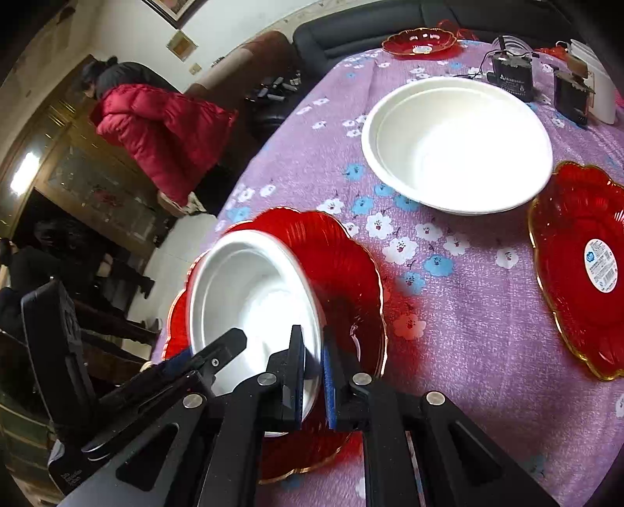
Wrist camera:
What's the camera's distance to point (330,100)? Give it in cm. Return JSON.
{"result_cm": 32.5}
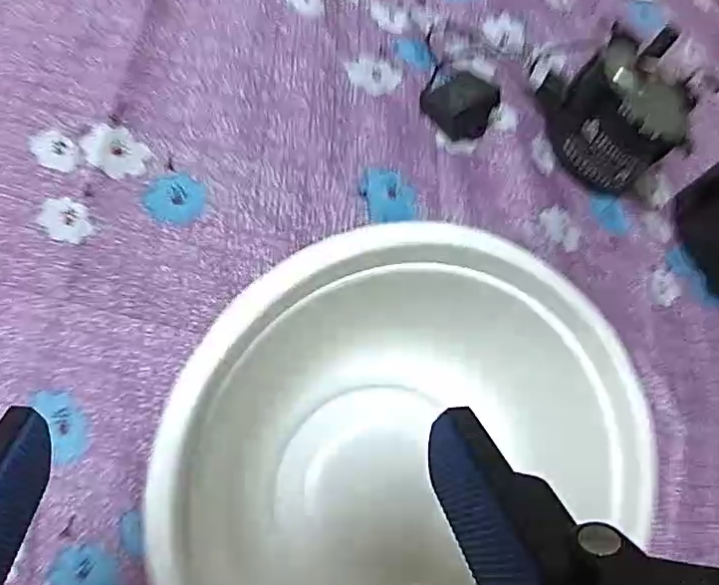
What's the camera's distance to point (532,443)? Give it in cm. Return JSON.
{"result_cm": 19.2}
